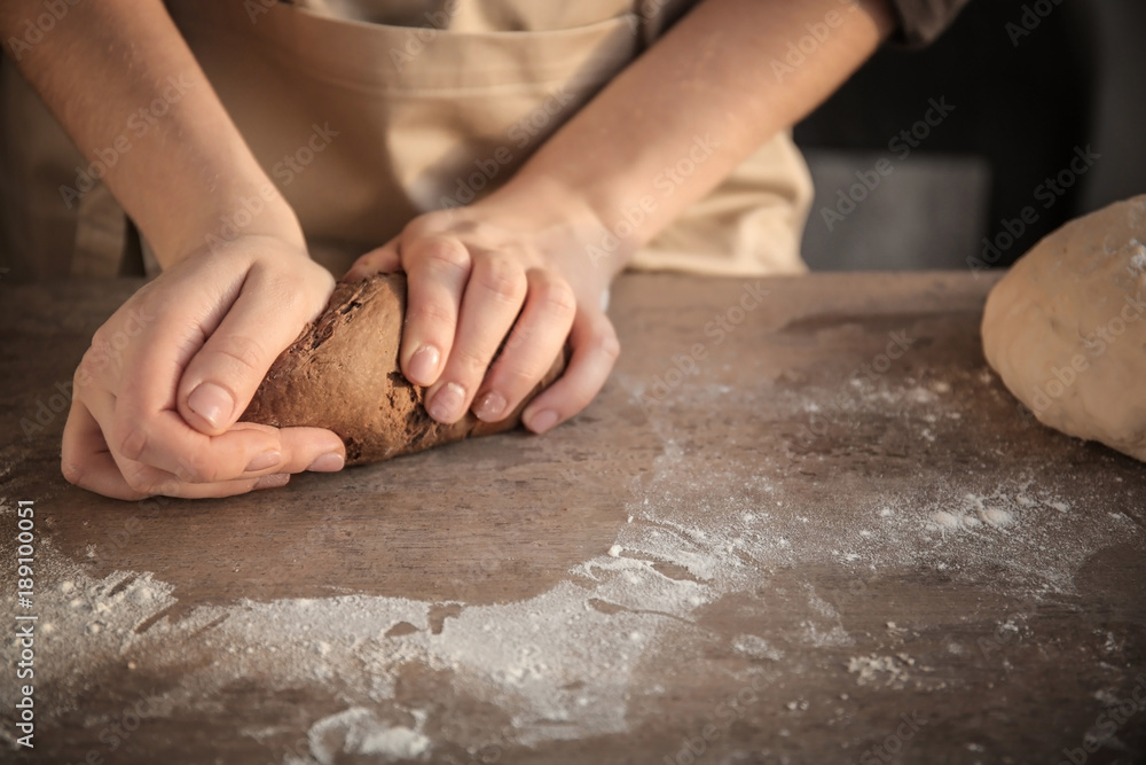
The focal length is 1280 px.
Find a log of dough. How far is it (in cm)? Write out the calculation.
Position in the image: (363, 380)
Endpoints: (276, 359), (519, 419)
Size in the image = √((519 − 276)² + (419 − 359)²) = 250 px
Actual size ≈ 9.5 cm
Distance from the camera = focal length × actual size ÷ size in the image = 1280 × 9.5 ÷ 250 = 48.6 cm
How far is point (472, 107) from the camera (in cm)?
59.4
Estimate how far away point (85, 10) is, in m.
0.544
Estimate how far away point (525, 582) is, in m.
0.444
